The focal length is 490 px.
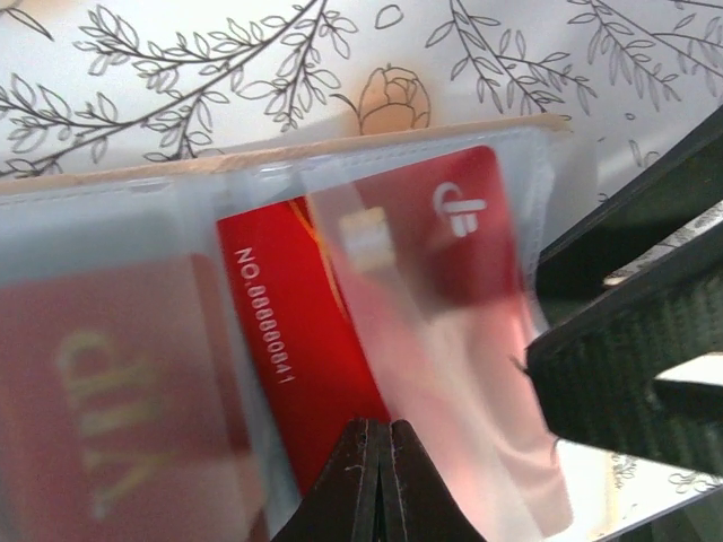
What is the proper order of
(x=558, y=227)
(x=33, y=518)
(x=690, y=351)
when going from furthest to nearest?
(x=558, y=227)
(x=33, y=518)
(x=690, y=351)

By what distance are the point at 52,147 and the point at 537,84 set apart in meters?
0.101

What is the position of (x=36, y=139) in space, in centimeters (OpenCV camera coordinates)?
(-5.5, -2.2, 8.4)

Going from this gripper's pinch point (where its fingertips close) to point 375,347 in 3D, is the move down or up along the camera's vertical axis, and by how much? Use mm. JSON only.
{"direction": "up", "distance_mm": 20}

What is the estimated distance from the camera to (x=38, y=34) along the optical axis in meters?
0.083

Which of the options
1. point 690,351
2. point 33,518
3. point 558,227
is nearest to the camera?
point 690,351

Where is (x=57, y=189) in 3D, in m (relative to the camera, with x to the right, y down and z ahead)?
(-0.052, -0.014, 0.083)

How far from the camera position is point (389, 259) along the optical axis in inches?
3.73

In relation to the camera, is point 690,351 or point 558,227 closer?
point 690,351

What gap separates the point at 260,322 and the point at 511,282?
51mm

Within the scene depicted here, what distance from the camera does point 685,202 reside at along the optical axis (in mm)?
83

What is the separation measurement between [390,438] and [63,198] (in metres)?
0.069

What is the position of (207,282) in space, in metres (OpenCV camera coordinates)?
(-0.028, 0.002, 0.088)

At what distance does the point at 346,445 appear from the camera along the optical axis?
0.079 meters

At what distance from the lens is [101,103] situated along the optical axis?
0.086 metres

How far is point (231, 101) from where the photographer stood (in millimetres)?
93

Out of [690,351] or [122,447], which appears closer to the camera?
[690,351]

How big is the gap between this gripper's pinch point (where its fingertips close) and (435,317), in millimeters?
27

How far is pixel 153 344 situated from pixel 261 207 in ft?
0.100

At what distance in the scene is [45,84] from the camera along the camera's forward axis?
8.4 centimetres

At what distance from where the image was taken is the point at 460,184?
97 mm

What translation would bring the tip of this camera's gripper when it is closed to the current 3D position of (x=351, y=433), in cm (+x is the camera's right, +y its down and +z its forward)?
(-0.5, -0.6, -1.1)

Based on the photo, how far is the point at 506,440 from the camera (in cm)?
10.1

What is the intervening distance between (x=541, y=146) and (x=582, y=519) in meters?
0.095

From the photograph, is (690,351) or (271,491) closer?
(690,351)

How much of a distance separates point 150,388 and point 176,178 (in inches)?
1.46

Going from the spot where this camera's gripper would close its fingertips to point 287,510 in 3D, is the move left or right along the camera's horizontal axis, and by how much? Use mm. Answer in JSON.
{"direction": "left", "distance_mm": 18}
